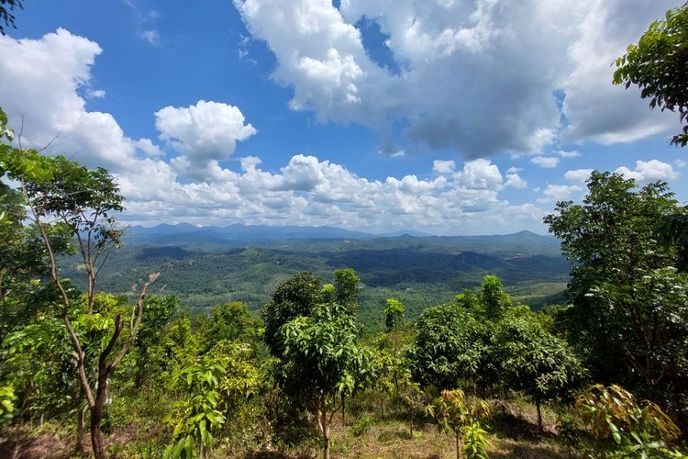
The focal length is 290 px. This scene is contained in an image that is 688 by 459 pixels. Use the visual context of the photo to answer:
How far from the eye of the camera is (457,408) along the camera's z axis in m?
6.79

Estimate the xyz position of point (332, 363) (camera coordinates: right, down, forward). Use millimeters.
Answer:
(-244, 2845, 6133)

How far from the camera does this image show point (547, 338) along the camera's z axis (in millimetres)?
12352

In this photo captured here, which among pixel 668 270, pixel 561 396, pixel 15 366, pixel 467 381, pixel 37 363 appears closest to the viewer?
pixel 15 366

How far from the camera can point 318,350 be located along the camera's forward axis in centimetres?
591

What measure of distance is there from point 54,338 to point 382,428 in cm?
1240

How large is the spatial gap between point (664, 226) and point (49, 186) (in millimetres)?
11946

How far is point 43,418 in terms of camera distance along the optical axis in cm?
854

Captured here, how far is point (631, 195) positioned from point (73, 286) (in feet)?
51.8

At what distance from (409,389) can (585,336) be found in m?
11.6

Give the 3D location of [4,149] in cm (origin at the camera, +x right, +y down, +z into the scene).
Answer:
(-268, -63, 227)

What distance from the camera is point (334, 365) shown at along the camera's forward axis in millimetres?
6125

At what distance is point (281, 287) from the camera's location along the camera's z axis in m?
24.8

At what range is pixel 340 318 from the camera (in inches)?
278

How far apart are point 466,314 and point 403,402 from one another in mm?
6375

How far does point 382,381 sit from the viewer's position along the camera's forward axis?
1200cm

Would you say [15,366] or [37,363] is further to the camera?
[37,363]

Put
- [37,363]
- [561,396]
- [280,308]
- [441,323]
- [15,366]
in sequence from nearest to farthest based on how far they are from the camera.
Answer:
[15,366] < [37,363] < [561,396] < [441,323] < [280,308]

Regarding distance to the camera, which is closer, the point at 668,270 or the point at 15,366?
the point at 15,366

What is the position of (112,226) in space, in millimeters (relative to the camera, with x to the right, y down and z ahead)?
(-7976, -111, 9906)

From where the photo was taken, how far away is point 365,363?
21.2 ft

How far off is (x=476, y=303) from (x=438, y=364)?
23.2m

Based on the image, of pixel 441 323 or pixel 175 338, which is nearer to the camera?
pixel 441 323
